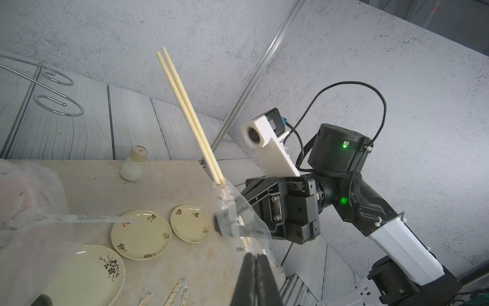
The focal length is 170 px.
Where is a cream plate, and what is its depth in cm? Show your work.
Location: (141, 239)
Endpoints: (141, 210), (141, 259)
Span in the image = 259 − 210 = 49 px
True span ≈ 13.8 cm
Distance from the camera = focal length × true span ÷ span in the image = 170 × 13.8 ÷ 49 = 47.9 cm
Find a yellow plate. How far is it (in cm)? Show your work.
Location: (189, 220)
Endpoints: (172, 211), (208, 236)
Span in the image = √((208 − 172)² + (236 − 211)²) = 44 px
True span ≈ 15.2 cm
Distance from the camera = focal length × true span ÷ span in the image = 170 × 15.2 ÷ 44 = 58.7 cm
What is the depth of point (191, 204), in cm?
68.7
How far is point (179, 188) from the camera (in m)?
0.713
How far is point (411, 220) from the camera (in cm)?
57.0
